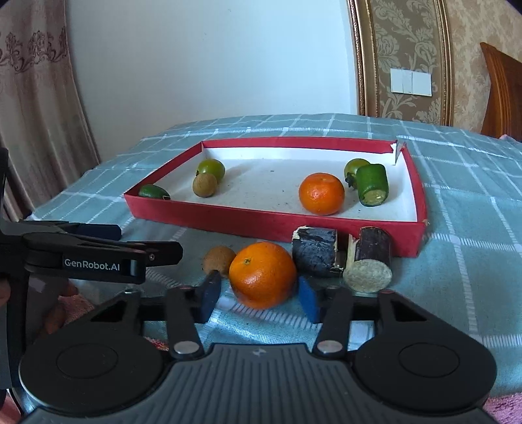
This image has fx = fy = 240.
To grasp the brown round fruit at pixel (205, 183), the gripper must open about 1.2 inches.
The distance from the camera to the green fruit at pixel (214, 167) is 11.7 inches.
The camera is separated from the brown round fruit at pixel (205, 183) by 10.8 inches.
